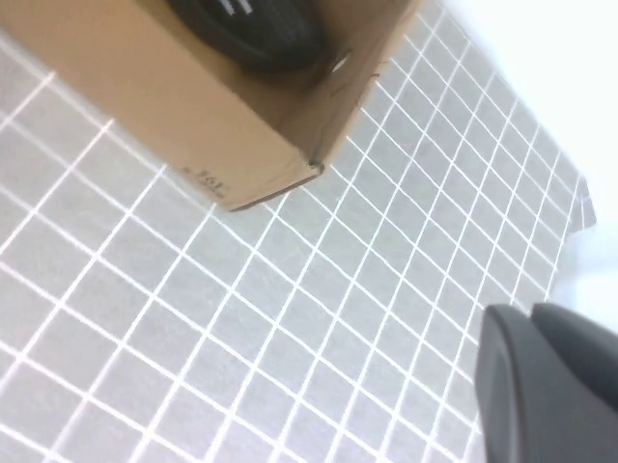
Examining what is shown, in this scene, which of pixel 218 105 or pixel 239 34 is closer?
pixel 218 105

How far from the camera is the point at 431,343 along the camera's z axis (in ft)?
1.846

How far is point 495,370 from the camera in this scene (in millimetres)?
106

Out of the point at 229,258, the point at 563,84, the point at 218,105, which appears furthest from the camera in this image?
the point at 563,84

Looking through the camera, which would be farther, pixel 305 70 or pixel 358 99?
pixel 305 70

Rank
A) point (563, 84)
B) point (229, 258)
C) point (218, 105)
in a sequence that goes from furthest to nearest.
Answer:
point (563, 84), point (229, 258), point (218, 105)

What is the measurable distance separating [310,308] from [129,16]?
0.268m

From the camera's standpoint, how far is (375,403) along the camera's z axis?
0.508 metres

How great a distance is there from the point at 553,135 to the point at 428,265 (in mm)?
308

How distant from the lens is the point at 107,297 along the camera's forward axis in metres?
0.401

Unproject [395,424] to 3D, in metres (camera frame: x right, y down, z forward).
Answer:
(0.084, 0.165, 0.515)

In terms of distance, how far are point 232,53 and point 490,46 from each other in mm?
364

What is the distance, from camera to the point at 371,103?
59.2cm

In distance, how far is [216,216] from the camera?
46.3cm

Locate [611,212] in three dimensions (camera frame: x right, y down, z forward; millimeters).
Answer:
(425, -35, 802)

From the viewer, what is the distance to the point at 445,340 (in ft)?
1.884

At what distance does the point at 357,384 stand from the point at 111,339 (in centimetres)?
21.4

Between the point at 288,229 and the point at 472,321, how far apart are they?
234 millimetres

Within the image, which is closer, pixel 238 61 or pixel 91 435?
pixel 91 435

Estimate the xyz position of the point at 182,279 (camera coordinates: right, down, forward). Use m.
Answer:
(-0.089, 0.031, 0.435)

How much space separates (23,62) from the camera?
1.327 ft

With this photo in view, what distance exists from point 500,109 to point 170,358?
51.7cm

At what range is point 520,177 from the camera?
0.711 m
